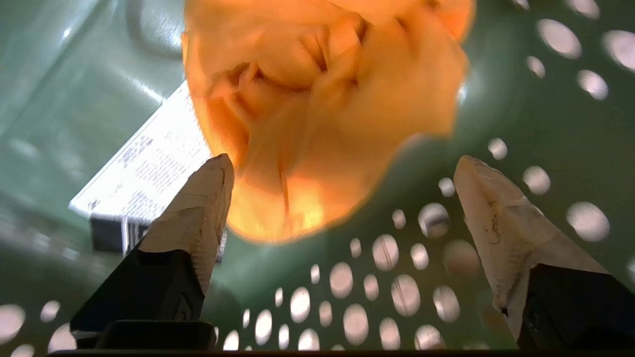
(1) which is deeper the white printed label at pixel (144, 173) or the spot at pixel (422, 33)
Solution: The white printed label at pixel (144, 173).
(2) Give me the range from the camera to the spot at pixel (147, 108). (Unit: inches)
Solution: Approximately 8.0 in.
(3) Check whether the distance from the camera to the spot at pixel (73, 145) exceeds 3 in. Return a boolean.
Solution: True
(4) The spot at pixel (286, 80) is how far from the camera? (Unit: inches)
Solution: Approximately 6.4 in.
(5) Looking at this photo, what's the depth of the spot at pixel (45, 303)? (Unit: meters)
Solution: Approximately 0.230 m.
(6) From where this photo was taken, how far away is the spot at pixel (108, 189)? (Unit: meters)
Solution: Approximately 0.237 m.
